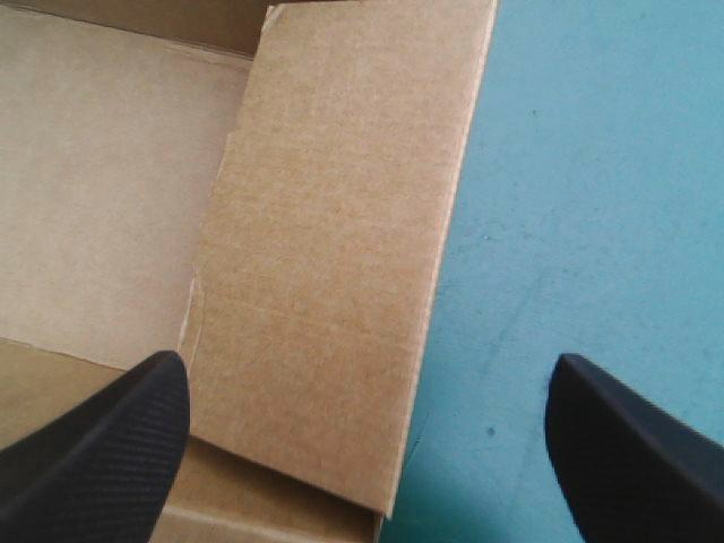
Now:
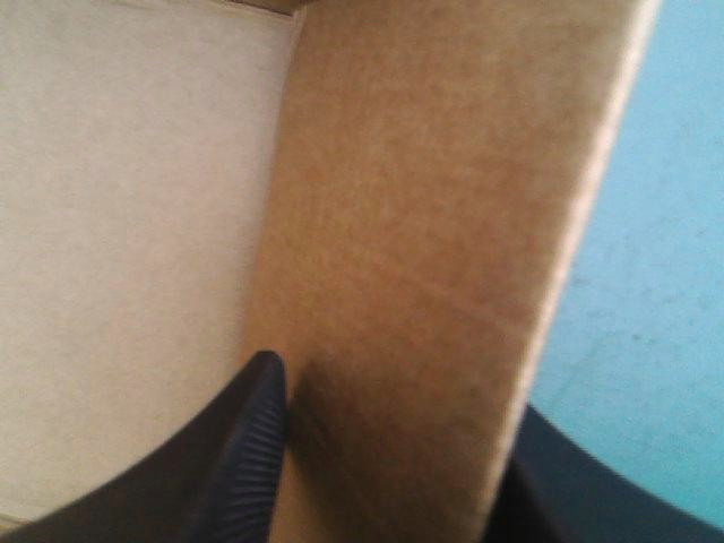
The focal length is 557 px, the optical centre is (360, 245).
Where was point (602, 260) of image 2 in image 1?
[545, 224]
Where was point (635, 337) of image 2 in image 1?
[569, 272]
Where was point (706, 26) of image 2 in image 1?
[595, 96]
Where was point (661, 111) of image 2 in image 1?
[573, 140]
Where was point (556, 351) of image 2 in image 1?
[520, 279]
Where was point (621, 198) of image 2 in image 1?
[554, 188]
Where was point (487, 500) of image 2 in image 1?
on the gripper
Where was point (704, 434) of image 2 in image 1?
[619, 338]
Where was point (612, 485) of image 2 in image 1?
on the gripper
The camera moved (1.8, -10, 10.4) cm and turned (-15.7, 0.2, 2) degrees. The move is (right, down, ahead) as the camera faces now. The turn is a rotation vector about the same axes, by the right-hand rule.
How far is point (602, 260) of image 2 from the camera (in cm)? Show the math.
In image 1: (545, 224)
Lens distortion: small
Corrected for the turn = (545, 224) rotated by (15.7, -0.2, -2) degrees = (549, 59)
Disparity in y = 59 - 260 = -201 px
Pixels from centre = 59 - 245 = -186 px
Depth = (focal length * move down - pixels from centre * move ahead) / disparity = (557 * (-10) - (-186) * 10.4) / (-201) = (-5570 - (-1934.4)) / (-201) = -3635.6 / (-201) = 18.1 cm
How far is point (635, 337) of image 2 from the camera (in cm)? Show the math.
In image 1: (569, 272)
Lens distortion: small
Corrected for the turn = (569, 272) rotated by (15.7, -0.2, -2) degrees = (570, 110)
Disparity in y = 110 - 337 = -227 px
Pixels from centre = 110 - 245 = -135 px
Depth = (focal length * move down - pixels from centre * move ahead) / disparity = (557 * (-10) - (-135) * 10.4) / (-227) = (-5570 - (-1404)) / (-227) = -4166 / (-227) = 18.4 cm
